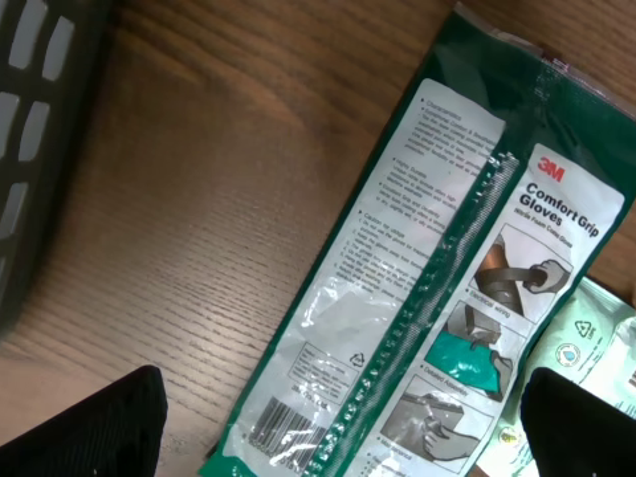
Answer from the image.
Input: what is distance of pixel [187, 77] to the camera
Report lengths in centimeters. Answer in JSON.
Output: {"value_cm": 23.7}
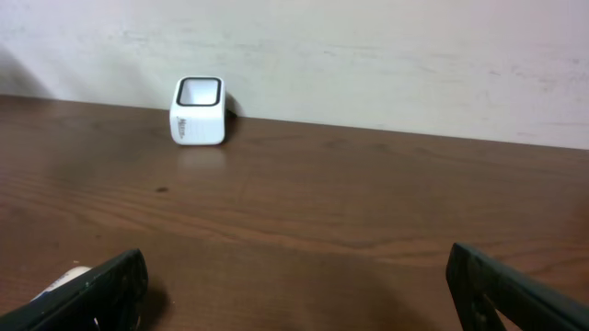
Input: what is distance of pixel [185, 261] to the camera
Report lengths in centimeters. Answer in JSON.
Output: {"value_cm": 29.7}
